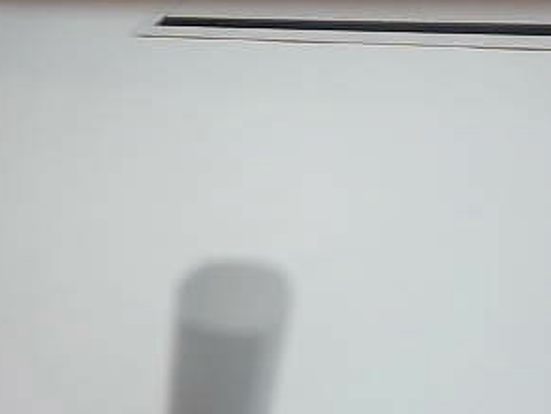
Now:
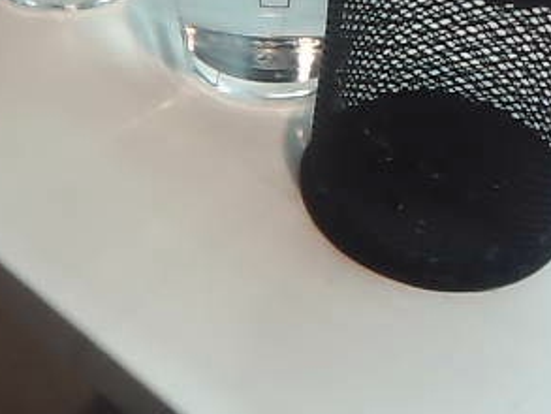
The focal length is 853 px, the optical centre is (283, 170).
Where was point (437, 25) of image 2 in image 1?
out of view
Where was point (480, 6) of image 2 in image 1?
out of view
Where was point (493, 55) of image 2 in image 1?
out of view
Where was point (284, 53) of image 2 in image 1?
out of view
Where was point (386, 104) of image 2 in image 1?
out of view
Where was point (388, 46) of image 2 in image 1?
out of view
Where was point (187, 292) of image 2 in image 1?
out of view
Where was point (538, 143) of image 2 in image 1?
out of view
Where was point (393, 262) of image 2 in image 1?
out of view
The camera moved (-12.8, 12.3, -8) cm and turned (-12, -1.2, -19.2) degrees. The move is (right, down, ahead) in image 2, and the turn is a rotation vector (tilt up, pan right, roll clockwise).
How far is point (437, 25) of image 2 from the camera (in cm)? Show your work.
In image 1: out of view, so can't triangulate
Depth ≈ 19.0 cm
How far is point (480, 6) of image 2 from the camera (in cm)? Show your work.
In image 1: out of view, so can't triangulate
Depth ≈ 18.1 cm
